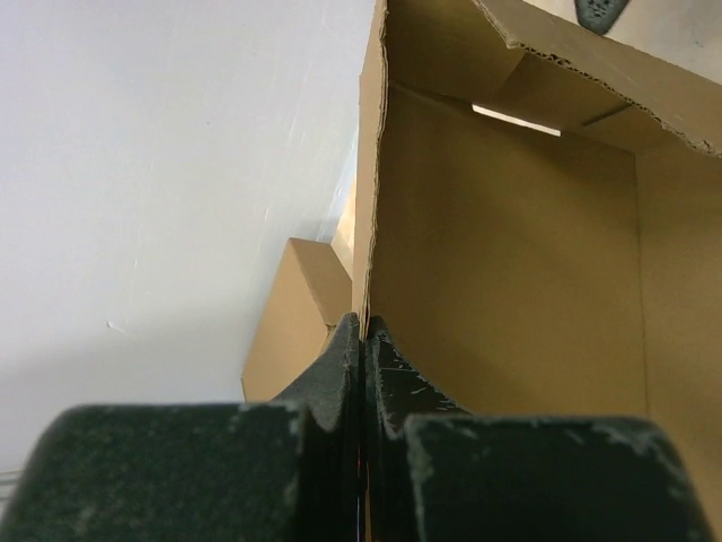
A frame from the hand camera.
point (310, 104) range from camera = 55.0 centimetres
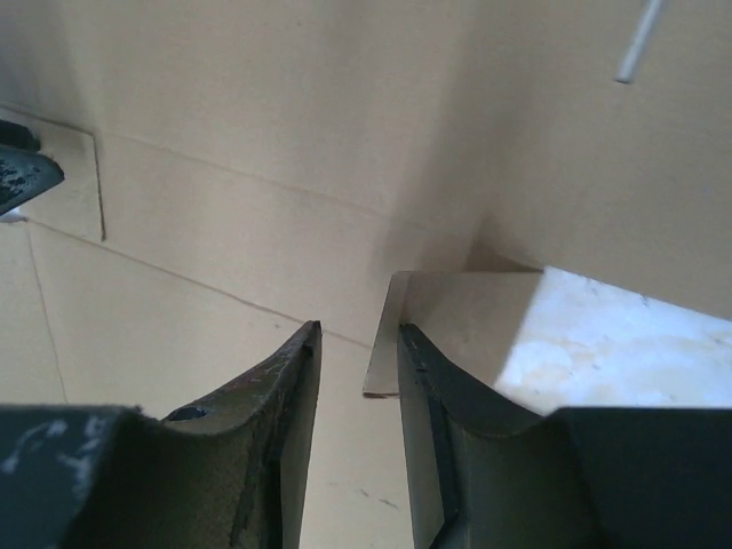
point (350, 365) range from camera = 20.8 centimetres
